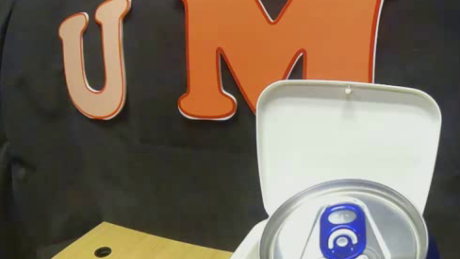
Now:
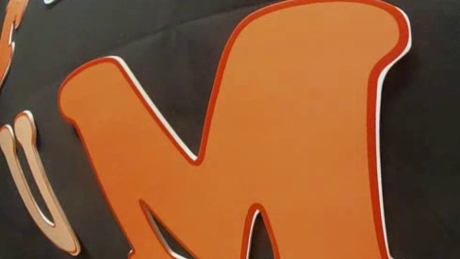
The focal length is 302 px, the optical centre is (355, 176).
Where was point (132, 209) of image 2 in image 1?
[207, 55]
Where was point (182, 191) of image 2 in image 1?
[254, 42]
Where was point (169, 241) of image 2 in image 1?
[225, 79]
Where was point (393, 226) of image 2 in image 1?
[377, 75]
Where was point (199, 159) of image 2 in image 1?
[275, 22]
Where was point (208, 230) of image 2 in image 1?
[262, 69]
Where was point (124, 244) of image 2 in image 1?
[180, 88]
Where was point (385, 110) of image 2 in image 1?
[383, 10]
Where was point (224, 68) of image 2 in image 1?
out of view
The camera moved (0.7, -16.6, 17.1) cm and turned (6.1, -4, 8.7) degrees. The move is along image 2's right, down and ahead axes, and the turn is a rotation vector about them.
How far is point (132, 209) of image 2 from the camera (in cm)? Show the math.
Same point in image 1: (207, 55)
Lens distortion: too large to triangulate
Estimated depth ≈ 24.9 cm
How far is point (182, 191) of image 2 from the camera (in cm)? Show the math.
Same point in image 1: (254, 42)
Lens distortion: too large to triangulate
Estimated depth ≈ 23.2 cm
